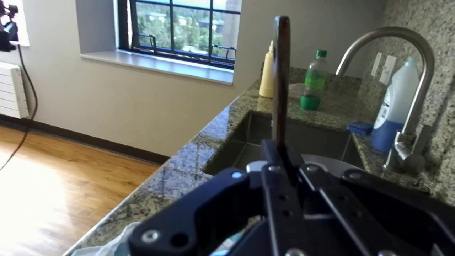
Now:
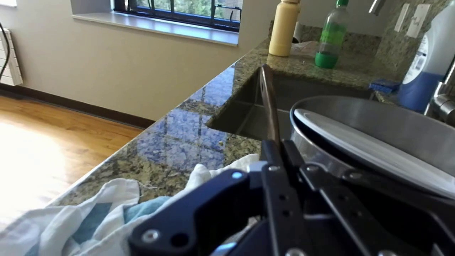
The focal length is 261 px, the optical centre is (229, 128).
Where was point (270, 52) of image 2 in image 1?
[260, 93]
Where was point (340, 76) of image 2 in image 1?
[321, 118]
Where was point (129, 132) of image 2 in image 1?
[129, 163]
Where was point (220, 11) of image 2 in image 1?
[217, 51]
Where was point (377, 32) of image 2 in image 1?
[358, 74]
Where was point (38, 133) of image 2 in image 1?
[41, 165]
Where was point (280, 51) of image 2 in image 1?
[269, 93]
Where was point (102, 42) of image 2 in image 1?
[106, 79]
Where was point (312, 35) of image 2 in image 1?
[299, 76]
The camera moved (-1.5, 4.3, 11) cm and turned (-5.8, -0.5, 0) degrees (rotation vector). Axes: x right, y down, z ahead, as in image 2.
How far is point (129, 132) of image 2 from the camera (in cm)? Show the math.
Match in image 1: (129, 163)
Lens distortion: small
Corrected for the turn = (129, 163) rotated by (5.8, 0.5, 0) degrees = (132, 136)
Disparity in y = 136 - 132 = 4 px, too small to triangulate
Estimated depth: about 223.3 cm
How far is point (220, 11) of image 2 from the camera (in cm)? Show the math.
Match in image 1: (217, 51)
Lens distortion: small
Corrected for the turn = (217, 51) rotated by (5.8, 0.5, 0) degrees = (219, 21)
Disparity in y = 21 - 11 = 10 px
Pixels from centre = 21 - 128 = -107 px
Depth = (focal length * move down - pixels from centre * move ahead) / disparity = (261 * 4.3 - (-107) * 11) / 10 = (1122.3 - (-1177)) / 10 = 2299.3 / 10 = 229.9 cm
